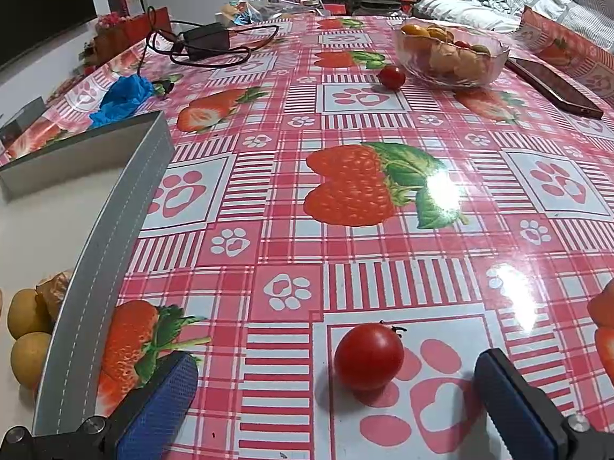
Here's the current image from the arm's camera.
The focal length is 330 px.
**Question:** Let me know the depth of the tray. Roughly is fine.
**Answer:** Approx. 18 cm.

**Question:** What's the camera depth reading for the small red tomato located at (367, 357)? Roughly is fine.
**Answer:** Approx. 10 cm.

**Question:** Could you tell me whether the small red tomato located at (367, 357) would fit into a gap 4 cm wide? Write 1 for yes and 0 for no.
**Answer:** 1

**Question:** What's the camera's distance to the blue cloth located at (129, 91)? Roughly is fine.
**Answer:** Approx. 28 cm.

